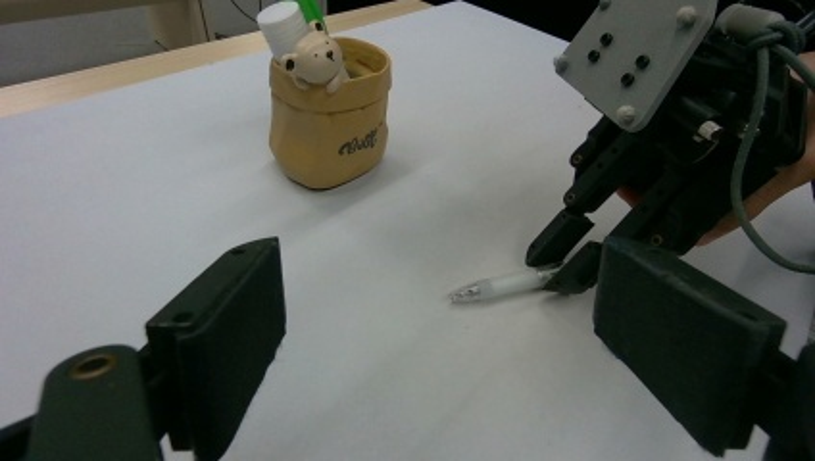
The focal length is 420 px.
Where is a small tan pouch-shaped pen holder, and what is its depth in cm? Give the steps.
Position in the image: (329, 127)
Edge pixels: (273, 113), (385, 113)
Apparent span = 385 − 273 = 112 px
Real span ≈ 7.2 cm
Distance from the camera = focal length × real span / apparent span = 420 × 7.2 / 112 = 27.0 cm
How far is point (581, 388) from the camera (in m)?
0.207
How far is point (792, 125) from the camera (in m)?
0.166
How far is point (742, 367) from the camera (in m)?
0.063
